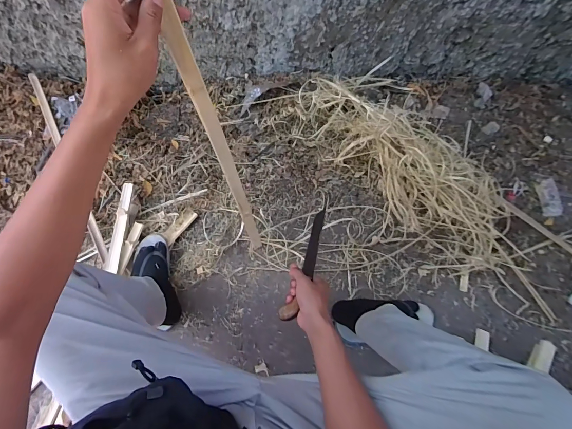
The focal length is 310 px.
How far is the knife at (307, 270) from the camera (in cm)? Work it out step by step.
Opposite edges: (325, 210), (283, 321)
Physical span across the line of sight ≈ 26.1 cm
Span in the image = √((325 − 283)² + (321 − 210)²) = 119 px
Depth = focal length × physical span / span in the image = 310 × 26.1 / 119 = 68.0 cm
